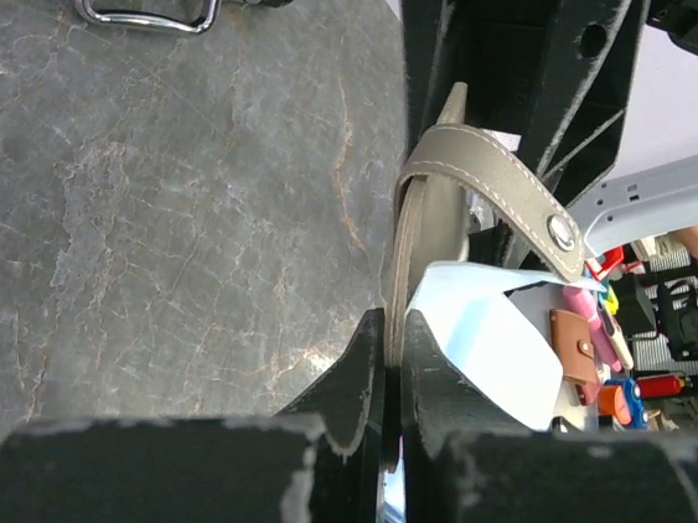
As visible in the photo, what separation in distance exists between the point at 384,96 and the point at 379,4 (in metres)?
0.133

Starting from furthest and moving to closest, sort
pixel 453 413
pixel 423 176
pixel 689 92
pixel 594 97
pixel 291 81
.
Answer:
pixel 689 92 → pixel 291 81 → pixel 594 97 → pixel 423 176 → pixel 453 413

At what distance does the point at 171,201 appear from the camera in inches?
13.93

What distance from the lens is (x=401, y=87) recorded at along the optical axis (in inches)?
24.70

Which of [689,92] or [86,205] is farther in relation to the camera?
[689,92]

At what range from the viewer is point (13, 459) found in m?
0.035

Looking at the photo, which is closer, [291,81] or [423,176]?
[423,176]

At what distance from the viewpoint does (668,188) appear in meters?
0.431

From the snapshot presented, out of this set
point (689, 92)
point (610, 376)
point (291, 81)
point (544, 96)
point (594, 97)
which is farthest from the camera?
point (610, 376)

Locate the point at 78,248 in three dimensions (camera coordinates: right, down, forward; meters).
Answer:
(-0.144, -0.007, 0.303)

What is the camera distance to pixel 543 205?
0.418 feet

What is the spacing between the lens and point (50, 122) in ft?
1.012

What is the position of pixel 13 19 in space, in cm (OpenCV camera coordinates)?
(-18.2, -13.2, 30.7)

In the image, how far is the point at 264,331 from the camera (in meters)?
0.385

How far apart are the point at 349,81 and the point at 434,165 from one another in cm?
45.3

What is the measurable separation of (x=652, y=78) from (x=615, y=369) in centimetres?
51.5

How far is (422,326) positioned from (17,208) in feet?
0.808

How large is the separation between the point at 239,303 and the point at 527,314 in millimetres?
495

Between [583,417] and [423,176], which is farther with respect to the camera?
[583,417]

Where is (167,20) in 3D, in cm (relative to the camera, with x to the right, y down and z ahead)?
(-12.1, -16.3, 37.1)

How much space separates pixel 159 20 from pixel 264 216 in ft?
0.487

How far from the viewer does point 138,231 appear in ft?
1.089

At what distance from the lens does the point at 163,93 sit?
1.213ft
